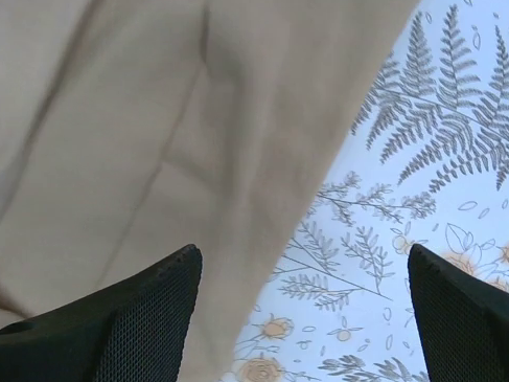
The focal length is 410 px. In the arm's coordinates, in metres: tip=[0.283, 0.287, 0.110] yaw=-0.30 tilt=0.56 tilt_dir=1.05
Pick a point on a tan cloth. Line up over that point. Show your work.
Tan cloth: at (167, 91)
Going straight down, the gripper lands at: (283, 182)
Error right in the picture ≈ -0.060 m
Error up in the picture ≈ 0.052 m
Picture right, in the arm's axes = (cos(yaw), sin(yaw)) = (cos(-0.30), sin(-0.30)) = (0.955, -0.296)
Picture up, in the arm's axes = (-sin(yaw), cos(yaw)) = (0.296, 0.955)
Move = error right * picture right + error up * picture up = -0.060 * (0.955, -0.296) + 0.052 * (0.296, 0.955) = (-0.042, 0.067) m
Goal = tip + move = (0.283, 0.287) + (-0.042, 0.067) = (0.241, 0.354) m
Length of the move = sqrt((-0.042)^2 + 0.067^2) = 0.079 m
Lined up already (within 0.02 m)? 0.079 >= 0.02, so no
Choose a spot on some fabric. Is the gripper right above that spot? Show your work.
Fabric: at (330, 332)
Going straight down, the gripper lands at: (283, 182)
Error right in the picture ≈ 0.031 m
Error up in the picture ≈ -0.110 m
Picture right, in the arm's axes = (cos(yaw), sin(yaw)) = (cos(-0.30), sin(-0.30)) = (0.955, -0.296)
Picture up, in the arm's axes = (-sin(yaw), cos(yaw)) = (0.296, 0.955)
Move = error right * picture right + error up * picture up = 0.031 * (0.955, -0.296) + (-0.110) * (0.296, 0.955) = (-0.003, -0.114) m
Goal = tip + move = (0.283, 0.287) + (-0.003, -0.114) = (0.280, 0.173) m
Length of the move = sqrt((-0.003)^2 + (-0.114)^2) = 0.114 m
Lined up (within 0.02 m)? 0.114 >= 0.02, so no
